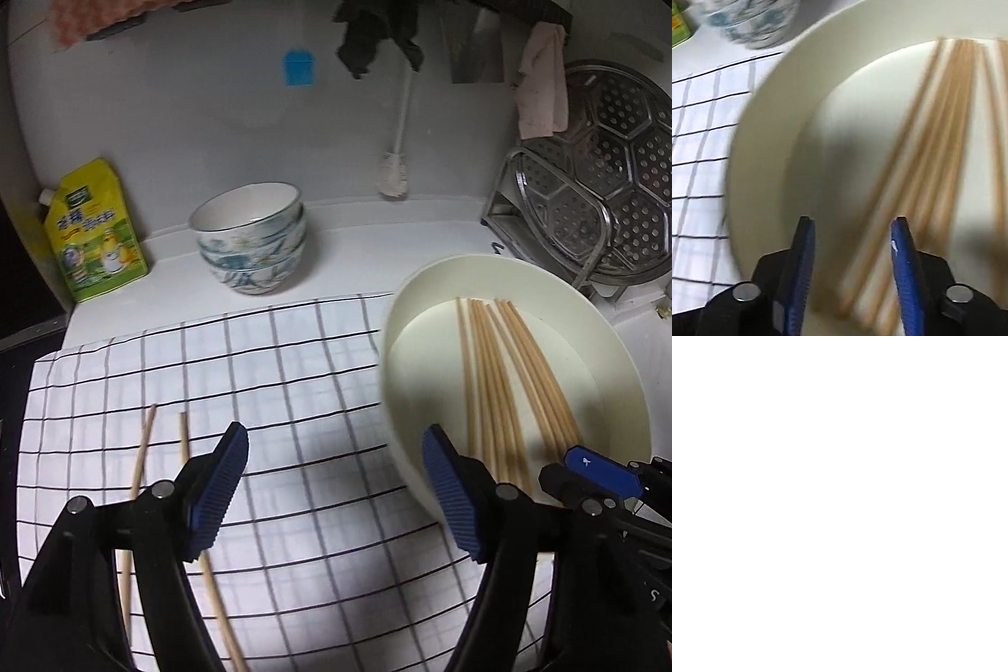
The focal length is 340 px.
The cream basin @ (762, 117) lies at roughly 22.2cm from the camera.
How much farther the point at (678, 155) is than the point at (982, 244) from the camera: 14.8cm.
Relative to the camera, the loose chopsticks @ (960, 150) sits at a depth of 21.4cm.
